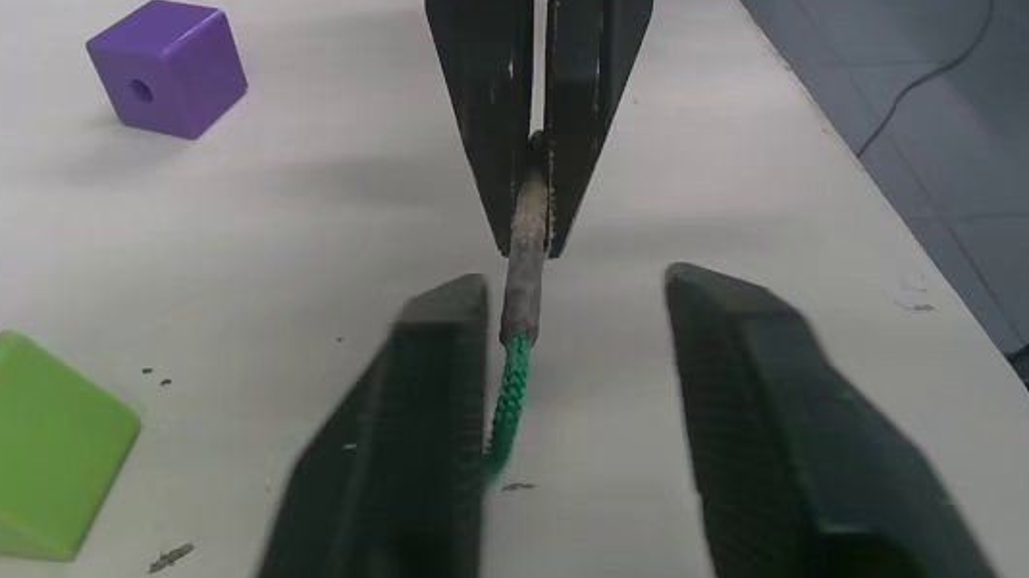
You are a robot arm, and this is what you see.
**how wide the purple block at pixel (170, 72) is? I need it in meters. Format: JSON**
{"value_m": 0.039}

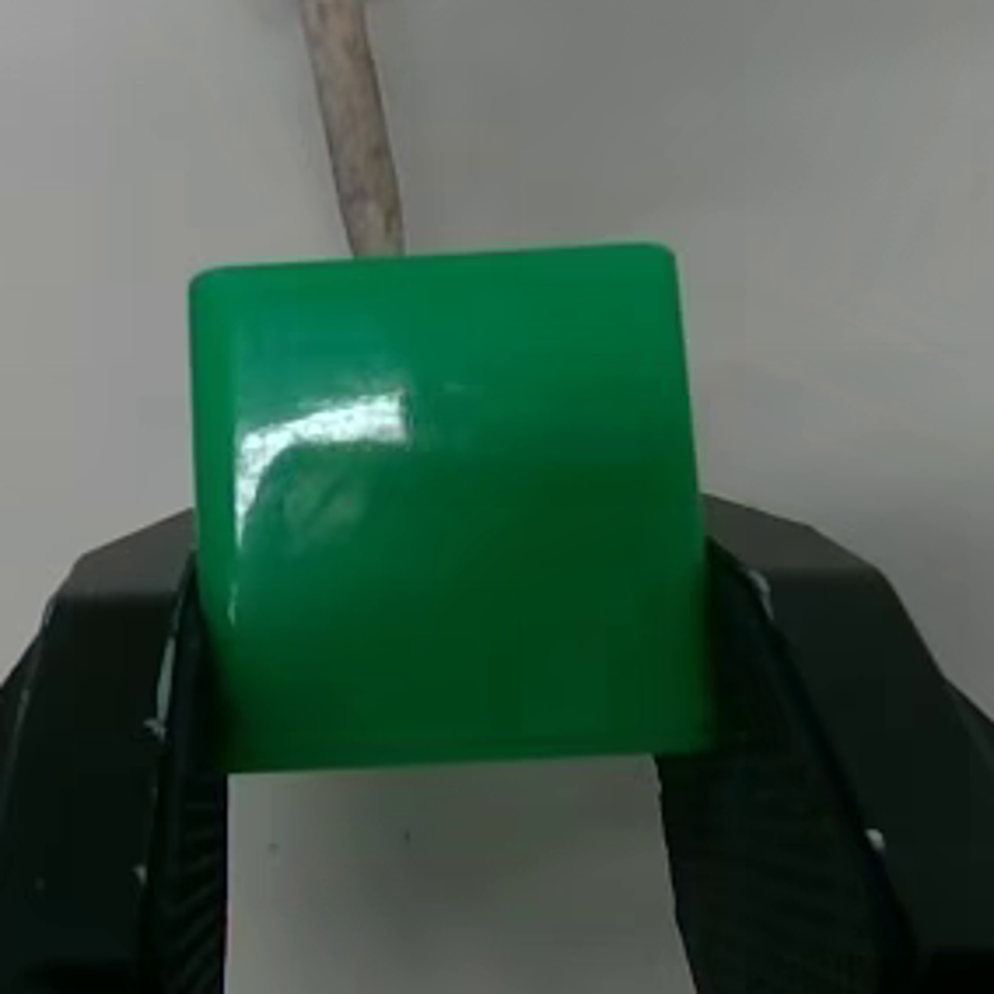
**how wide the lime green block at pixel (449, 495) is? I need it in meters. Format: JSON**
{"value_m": 0.029}

